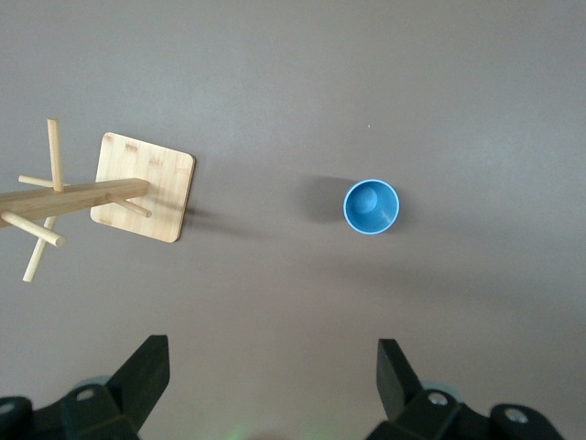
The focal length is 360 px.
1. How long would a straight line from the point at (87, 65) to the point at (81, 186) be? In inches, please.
approximately 10.6in
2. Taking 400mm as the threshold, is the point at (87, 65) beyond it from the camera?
yep
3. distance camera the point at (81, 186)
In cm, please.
approximately 44.9cm
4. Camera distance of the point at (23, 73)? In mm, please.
approximately 596mm
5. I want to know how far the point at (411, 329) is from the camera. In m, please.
approximately 0.643m
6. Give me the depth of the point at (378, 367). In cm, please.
approximately 14.9cm
